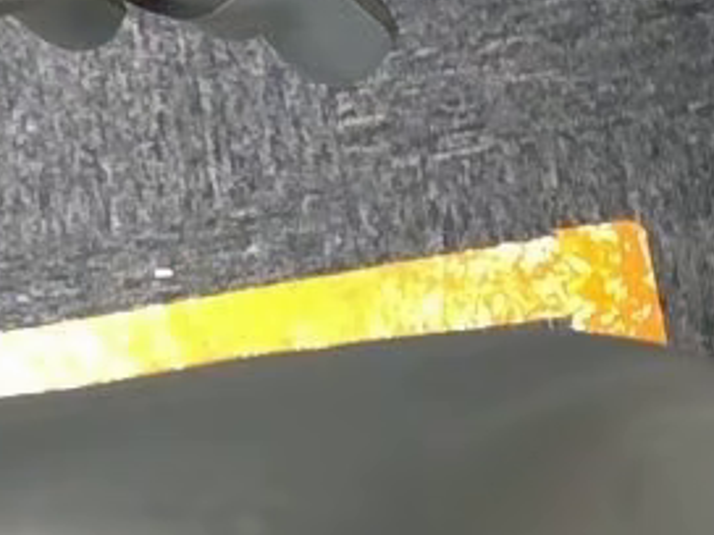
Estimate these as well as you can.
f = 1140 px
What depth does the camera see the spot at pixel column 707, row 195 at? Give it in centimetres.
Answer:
Approximately 69.3 cm.
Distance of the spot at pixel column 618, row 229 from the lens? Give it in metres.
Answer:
Roughly 0.697 m from the viewpoint.
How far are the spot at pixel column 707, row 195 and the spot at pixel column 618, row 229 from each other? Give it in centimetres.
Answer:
Close to 4.8 cm.
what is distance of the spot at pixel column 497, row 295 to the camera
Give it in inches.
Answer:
Around 27.6 in.
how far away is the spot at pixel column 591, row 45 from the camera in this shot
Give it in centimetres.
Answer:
I'd say 71.0 cm.
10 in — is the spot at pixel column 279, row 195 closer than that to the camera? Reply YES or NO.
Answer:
NO.
